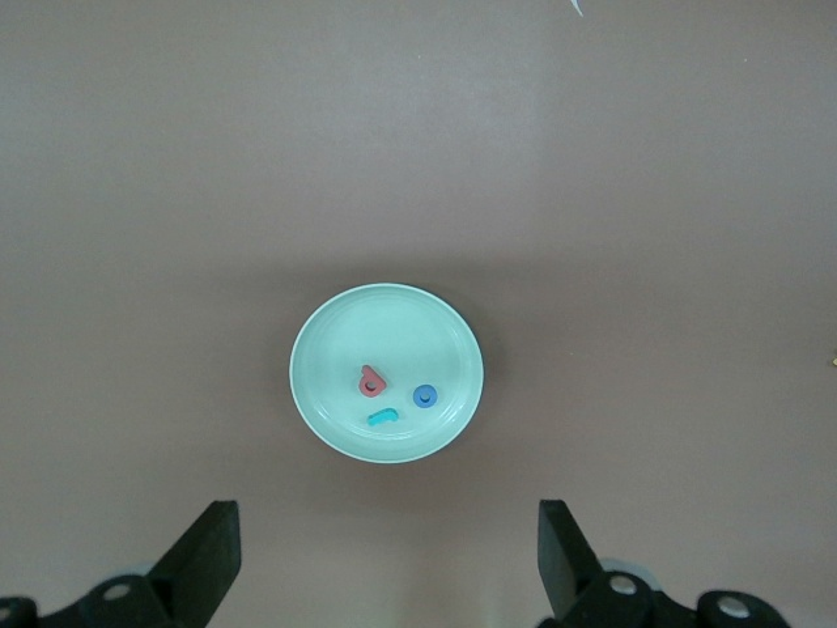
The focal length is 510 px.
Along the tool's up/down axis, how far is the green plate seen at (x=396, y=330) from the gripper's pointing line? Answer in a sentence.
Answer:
On the wrist cam picture, the green plate is away from where the fingers aim, vertically, by 1.9 centimeters up.
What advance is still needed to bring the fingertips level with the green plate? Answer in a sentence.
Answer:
The forward offset of the green plate from the gripper's fingertips along the tool axis is 36.8 centimeters.
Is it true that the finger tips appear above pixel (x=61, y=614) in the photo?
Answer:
Yes.
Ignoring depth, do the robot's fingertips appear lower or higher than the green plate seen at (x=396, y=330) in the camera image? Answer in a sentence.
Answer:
In the camera image, the robot's fingertips appear lower than the green plate seen at (x=396, y=330).
